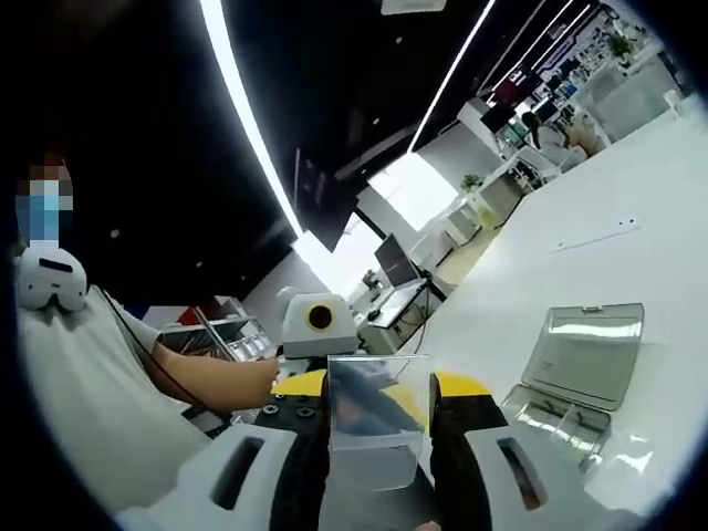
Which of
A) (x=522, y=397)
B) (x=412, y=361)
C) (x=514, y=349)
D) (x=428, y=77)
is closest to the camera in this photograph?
(x=412, y=361)

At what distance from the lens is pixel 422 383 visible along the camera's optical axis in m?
0.10

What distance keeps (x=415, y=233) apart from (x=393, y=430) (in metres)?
4.84

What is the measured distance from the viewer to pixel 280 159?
2543 mm

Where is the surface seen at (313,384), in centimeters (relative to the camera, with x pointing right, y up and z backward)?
(-2.4, -4.7, -8.6)

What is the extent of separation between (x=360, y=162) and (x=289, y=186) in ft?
5.42

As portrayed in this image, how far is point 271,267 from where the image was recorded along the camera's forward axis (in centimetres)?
445.5

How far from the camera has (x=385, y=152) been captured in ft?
14.47

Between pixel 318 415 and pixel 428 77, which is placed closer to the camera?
pixel 318 415

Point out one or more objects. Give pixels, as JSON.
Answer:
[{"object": "clear divider", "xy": [376, 426]}, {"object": "white table", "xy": [620, 260]}, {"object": "clear box", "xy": [575, 382]}]

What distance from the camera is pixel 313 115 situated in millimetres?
2331

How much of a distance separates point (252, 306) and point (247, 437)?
476.5 cm

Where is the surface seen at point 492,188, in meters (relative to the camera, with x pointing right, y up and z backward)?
(2.194, 1.475, -3.672)

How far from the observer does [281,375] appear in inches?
6.84

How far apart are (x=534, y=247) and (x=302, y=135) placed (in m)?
2.86

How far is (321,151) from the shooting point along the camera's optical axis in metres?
3.04

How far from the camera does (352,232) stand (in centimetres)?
445.3

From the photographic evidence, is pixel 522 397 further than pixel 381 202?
No
